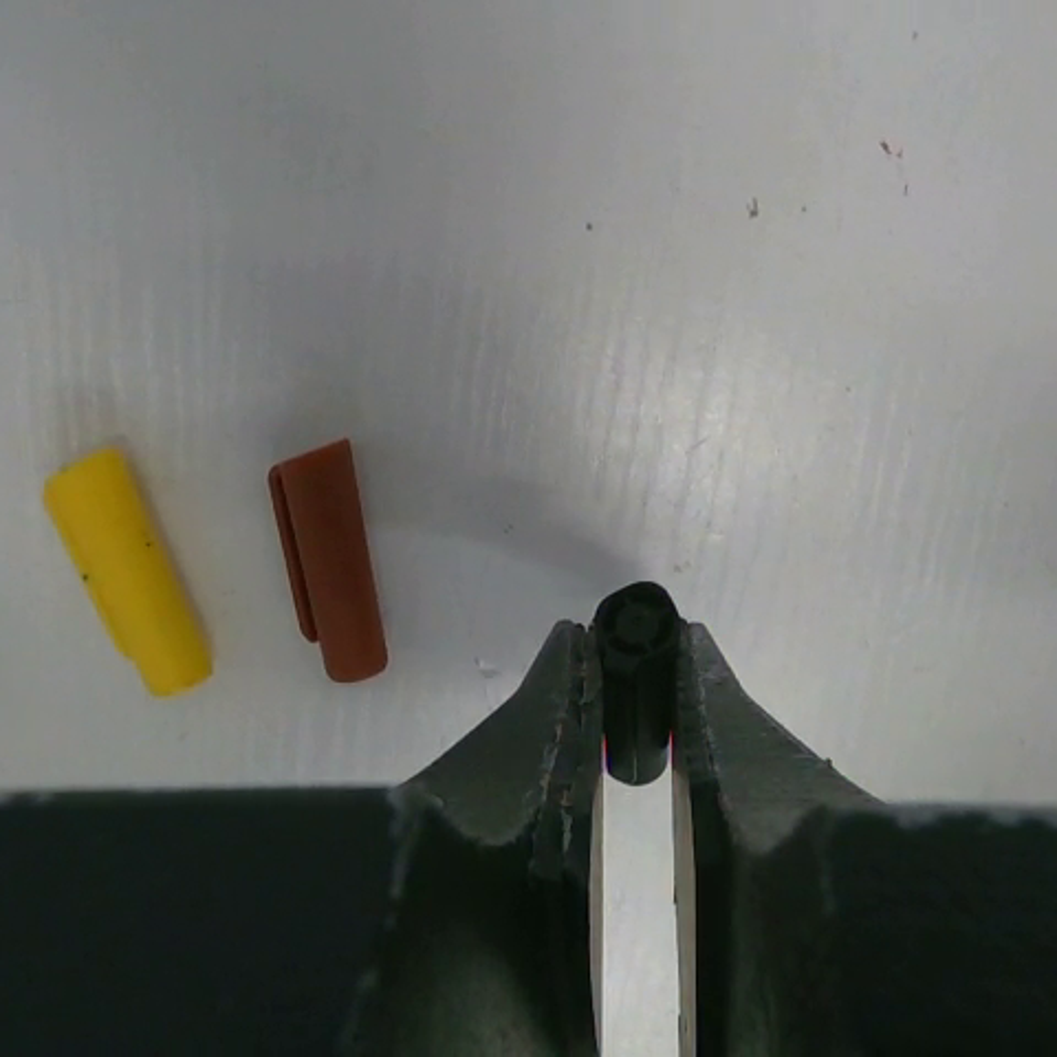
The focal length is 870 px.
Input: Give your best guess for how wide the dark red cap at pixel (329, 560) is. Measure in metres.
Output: The dark red cap at pixel (329, 560): about 0.015 m.
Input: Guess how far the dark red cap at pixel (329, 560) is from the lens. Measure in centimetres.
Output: Somewhere near 14.4 cm.
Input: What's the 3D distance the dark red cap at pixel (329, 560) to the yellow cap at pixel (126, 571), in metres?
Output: My estimate is 0.032 m.
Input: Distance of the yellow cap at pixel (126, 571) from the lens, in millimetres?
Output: Depth: 139 mm.
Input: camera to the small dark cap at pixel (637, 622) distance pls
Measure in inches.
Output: The small dark cap at pixel (637, 622) sits about 5.0 in away.
